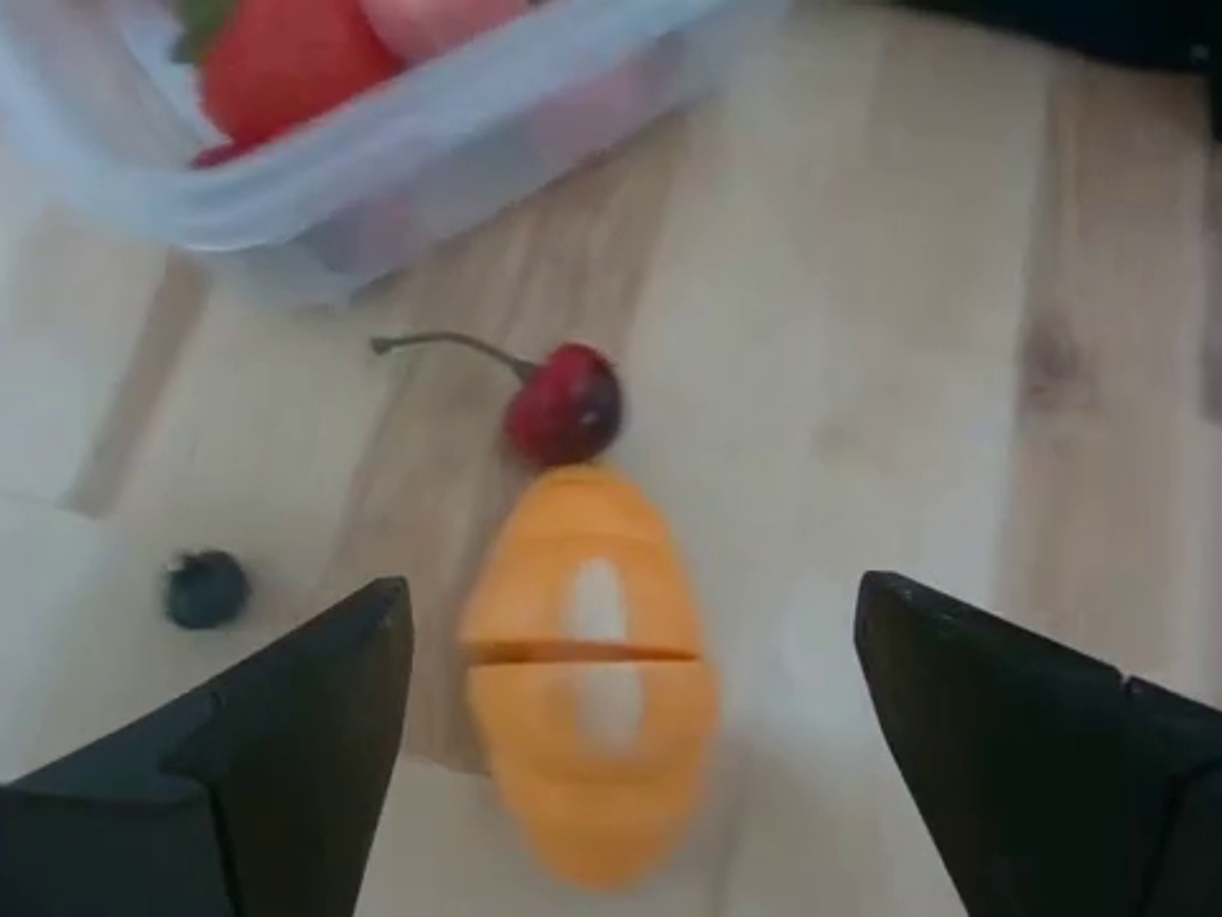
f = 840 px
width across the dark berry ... 15 mm.
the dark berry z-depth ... 151 mm.
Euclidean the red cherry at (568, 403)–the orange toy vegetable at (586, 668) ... 56 mm.
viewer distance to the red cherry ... 162 mm.
